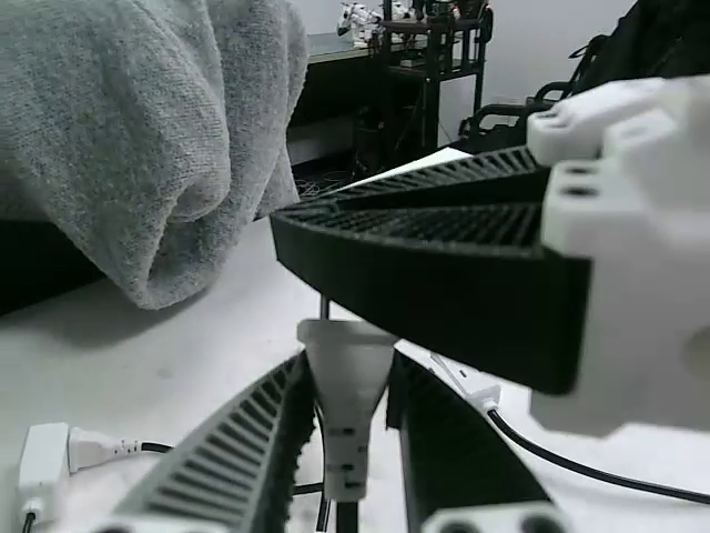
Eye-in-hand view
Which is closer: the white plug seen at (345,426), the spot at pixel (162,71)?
The white plug seen at (345,426).

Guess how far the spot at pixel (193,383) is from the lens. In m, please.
0.317 m.

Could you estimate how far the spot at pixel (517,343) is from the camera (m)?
0.069 m.

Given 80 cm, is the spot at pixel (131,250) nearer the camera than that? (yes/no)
Yes.

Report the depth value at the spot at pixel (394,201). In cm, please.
11.0 cm.

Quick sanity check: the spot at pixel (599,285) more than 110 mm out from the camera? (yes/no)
No.

